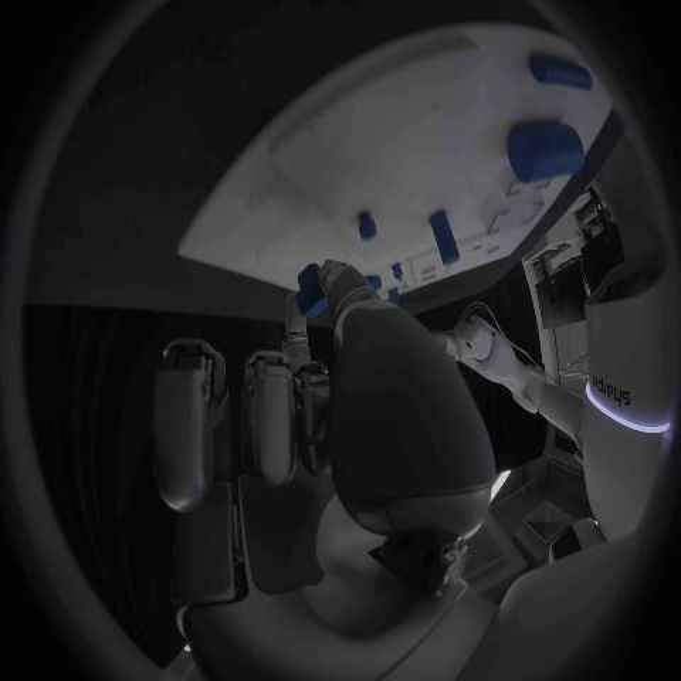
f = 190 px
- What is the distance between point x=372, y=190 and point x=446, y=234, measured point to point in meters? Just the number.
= 0.074
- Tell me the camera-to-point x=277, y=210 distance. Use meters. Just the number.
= 0.128
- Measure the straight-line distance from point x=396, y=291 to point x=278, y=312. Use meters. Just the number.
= 0.233
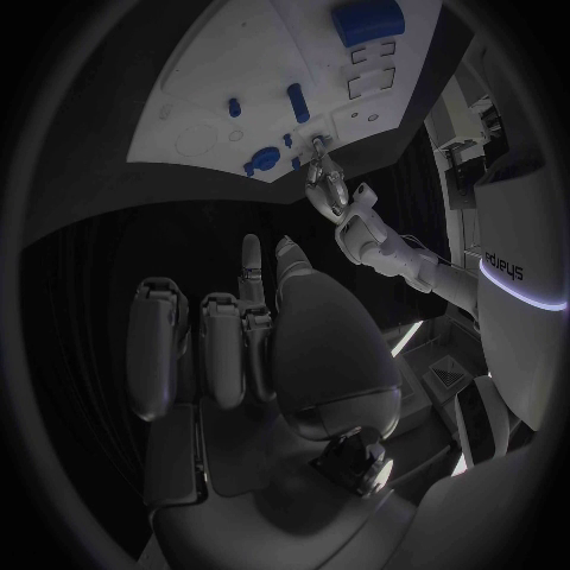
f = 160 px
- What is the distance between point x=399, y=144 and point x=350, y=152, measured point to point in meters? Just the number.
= 0.182
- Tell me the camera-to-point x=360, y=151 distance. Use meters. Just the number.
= 0.392
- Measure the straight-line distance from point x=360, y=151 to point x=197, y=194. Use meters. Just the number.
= 0.479
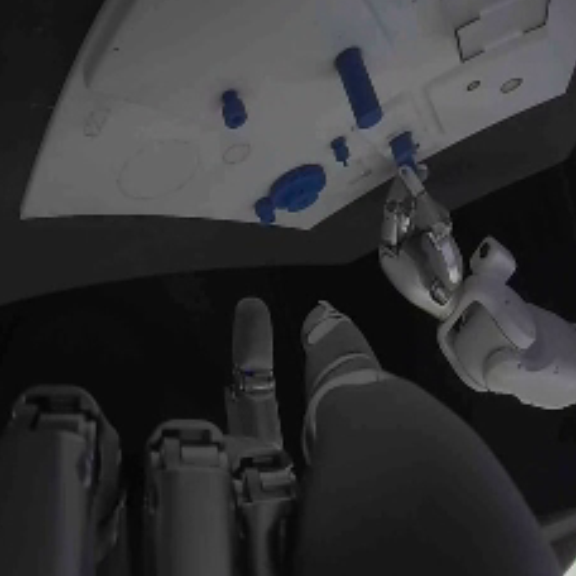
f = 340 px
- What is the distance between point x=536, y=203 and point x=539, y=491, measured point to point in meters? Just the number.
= 0.919
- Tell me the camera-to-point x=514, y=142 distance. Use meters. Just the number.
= 0.452
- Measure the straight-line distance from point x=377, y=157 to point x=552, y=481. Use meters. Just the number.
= 1.291
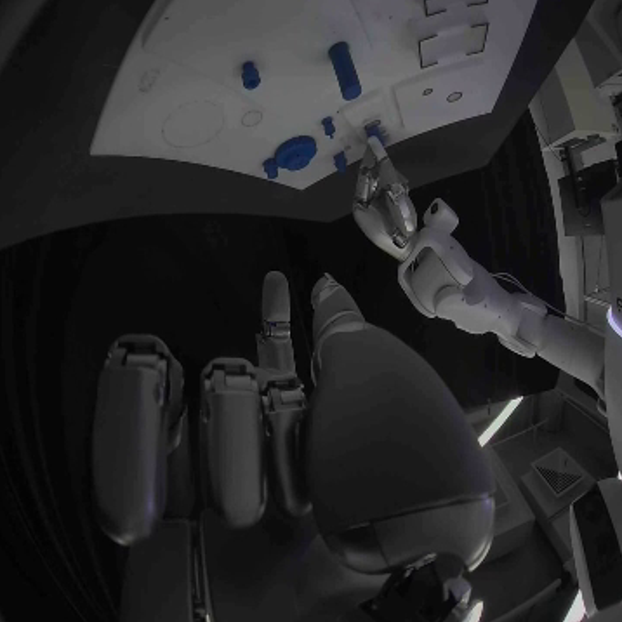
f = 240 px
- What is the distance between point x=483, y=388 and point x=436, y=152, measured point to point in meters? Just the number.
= 1.186
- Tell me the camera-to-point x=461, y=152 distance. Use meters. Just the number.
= 0.458
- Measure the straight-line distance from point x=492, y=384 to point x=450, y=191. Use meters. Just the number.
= 0.932
